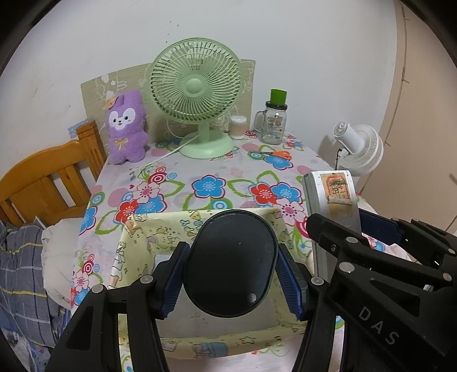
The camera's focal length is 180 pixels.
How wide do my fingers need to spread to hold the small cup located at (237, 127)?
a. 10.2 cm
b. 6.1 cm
b. 6.1 cm
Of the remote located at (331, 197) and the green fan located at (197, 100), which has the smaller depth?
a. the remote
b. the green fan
a. the remote
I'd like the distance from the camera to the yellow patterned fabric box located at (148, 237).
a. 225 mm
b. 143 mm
a. 225 mm
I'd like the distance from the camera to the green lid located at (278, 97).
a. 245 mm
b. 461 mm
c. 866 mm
b. 461 mm
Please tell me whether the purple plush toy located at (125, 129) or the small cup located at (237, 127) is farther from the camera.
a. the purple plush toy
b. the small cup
b. the small cup
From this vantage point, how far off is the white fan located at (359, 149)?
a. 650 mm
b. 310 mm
a. 650 mm
